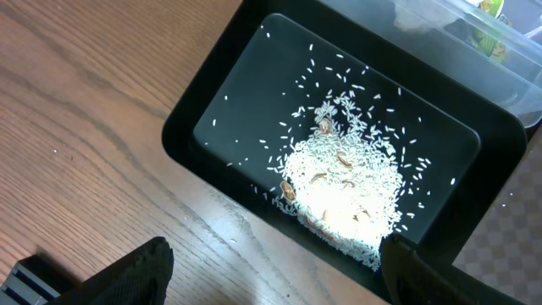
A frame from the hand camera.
Query: The spot at x=437, y=178 is how far from the camera (centimetres)?
Result: About 26.5 centimetres from the camera.
Query: Using depth, how far is the spot at x=519, y=80 from the spot at x=459, y=239 (centimetres)?
Result: Straight line: 13.3 centimetres.
Query: What's the distance between the spot at x=10, y=134 and the spot at x=72, y=81 (centimetres)?
Result: Looks like 9.2 centimetres.
Query: From the camera, how far is the spot at x=504, y=278 (centimetres)?
Result: About 25.8 centimetres from the camera.
Query: Check whether the spot at x=459, y=239 lies at a greater depth than the spot at x=99, y=72. Reply YES or NO.
Result: NO
Query: how far away is the spot at x=10, y=134 from the camera in this shot
Use centimetres.
Result: About 30.3 centimetres.
Query: Judging from the image, how far is the spot at x=504, y=278 from the spot at x=437, y=178 (centimetres)?
Result: The distance is about 11.2 centimetres.
